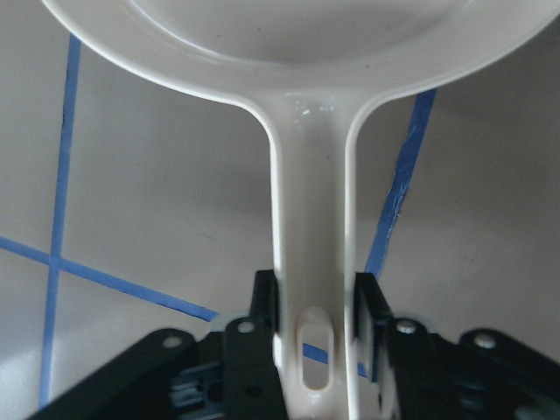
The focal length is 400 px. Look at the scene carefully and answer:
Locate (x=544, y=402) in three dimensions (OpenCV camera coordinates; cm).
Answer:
(5.6, 4.1, 8.6)

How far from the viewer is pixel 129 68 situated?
0.137 metres

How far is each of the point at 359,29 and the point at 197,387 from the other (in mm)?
149

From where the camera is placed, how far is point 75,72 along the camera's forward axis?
279 millimetres

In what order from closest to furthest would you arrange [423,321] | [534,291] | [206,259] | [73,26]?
[423,321] < [73,26] < [534,291] < [206,259]

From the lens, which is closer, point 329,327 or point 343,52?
point 329,327

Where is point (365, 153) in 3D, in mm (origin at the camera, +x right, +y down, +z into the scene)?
(50, -34, 248)

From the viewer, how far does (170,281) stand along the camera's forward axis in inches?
11.31

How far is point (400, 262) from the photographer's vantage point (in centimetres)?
24.9

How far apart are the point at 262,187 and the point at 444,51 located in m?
0.141

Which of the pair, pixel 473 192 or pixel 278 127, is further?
pixel 473 192

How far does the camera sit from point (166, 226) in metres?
0.283

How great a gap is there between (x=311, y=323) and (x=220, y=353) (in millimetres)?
55

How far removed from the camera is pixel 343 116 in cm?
14.5

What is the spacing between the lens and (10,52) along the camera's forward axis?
0.288 meters

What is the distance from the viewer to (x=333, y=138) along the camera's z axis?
14.6 cm

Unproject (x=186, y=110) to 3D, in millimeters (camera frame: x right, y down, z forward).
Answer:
(-64, -65, 268)

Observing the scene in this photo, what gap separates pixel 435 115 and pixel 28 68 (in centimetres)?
27.8

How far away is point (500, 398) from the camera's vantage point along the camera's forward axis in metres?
0.096

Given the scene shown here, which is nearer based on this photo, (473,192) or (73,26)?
(73,26)

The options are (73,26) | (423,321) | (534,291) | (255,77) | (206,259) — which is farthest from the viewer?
(206,259)

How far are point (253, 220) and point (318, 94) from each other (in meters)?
0.134

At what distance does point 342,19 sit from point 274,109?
5.8 cm
